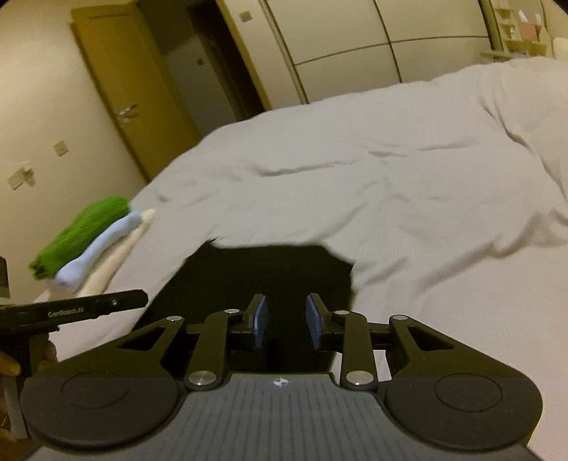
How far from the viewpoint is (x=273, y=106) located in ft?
6.53

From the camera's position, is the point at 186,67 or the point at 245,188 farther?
the point at 186,67

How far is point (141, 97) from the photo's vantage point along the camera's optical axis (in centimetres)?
163.0

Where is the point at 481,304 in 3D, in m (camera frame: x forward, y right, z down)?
(0.185, 0.177, 0.056)

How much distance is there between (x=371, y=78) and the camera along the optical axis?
1.65m

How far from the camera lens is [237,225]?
1.494 feet

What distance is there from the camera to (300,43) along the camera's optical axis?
1602 mm

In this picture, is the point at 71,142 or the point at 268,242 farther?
the point at 71,142

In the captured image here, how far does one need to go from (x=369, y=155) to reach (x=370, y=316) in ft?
1.24

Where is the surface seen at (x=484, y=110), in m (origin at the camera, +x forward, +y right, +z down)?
(0.461, 0.504, -0.332)

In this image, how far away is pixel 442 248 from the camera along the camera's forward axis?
26.6 cm

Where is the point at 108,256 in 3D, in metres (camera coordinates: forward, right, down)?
(0.505, -0.399, 0.034)

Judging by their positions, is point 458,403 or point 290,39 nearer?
point 458,403

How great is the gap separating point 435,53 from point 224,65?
2.54m

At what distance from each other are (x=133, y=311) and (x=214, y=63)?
11.044 feet

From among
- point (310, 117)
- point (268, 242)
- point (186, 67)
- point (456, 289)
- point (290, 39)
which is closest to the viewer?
point (456, 289)

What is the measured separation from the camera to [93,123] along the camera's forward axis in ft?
4.55

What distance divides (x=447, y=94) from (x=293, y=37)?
59.15 inches

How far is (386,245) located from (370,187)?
5.95 inches

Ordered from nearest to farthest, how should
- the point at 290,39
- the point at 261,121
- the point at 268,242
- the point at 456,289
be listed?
the point at 456,289 < the point at 268,242 < the point at 261,121 < the point at 290,39

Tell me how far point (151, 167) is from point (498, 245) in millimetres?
2085

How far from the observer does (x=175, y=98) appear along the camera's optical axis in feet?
6.59

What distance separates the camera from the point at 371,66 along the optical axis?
1585 millimetres
